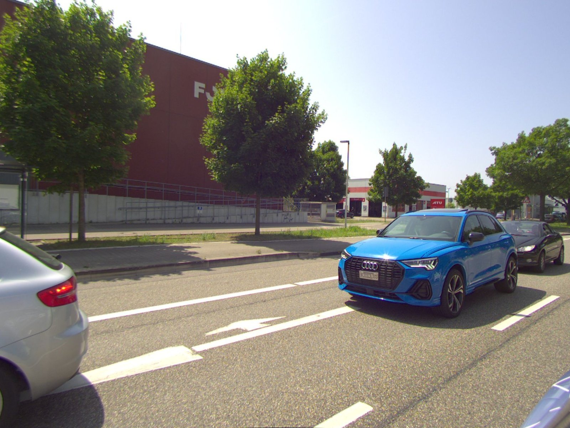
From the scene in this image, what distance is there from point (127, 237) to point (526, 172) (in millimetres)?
38413

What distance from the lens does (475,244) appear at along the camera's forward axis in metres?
5.88

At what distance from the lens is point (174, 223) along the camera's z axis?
22.3 meters

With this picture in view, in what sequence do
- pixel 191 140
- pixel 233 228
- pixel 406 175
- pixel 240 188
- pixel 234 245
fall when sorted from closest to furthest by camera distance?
pixel 234 245
pixel 240 188
pixel 233 228
pixel 191 140
pixel 406 175

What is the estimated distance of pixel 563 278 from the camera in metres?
8.36

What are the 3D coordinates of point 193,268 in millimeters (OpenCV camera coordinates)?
(-2481, 1399, 9520)

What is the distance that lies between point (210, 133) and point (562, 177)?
119ft

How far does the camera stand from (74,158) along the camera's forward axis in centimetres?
1069

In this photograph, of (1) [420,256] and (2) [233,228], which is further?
(2) [233,228]

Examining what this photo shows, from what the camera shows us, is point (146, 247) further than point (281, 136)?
No

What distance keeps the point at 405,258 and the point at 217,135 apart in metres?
12.8

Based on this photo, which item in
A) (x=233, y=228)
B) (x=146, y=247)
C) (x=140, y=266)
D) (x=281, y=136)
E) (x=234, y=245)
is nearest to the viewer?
(x=140, y=266)

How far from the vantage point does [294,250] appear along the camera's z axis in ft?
40.4

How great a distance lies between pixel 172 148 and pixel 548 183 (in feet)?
121

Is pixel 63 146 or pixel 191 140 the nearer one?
pixel 63 146

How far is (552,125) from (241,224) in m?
31.9

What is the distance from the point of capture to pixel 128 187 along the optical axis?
23985 millimetres

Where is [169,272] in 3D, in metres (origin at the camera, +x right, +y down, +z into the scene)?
(-2.93, 1.42, 8.95)

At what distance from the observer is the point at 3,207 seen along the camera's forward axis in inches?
427

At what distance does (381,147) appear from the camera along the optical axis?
39099 mm

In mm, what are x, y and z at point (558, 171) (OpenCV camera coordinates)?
(26404, -3988, 34479)

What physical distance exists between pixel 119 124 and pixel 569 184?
44.6 m

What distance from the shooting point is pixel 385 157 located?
39087mm
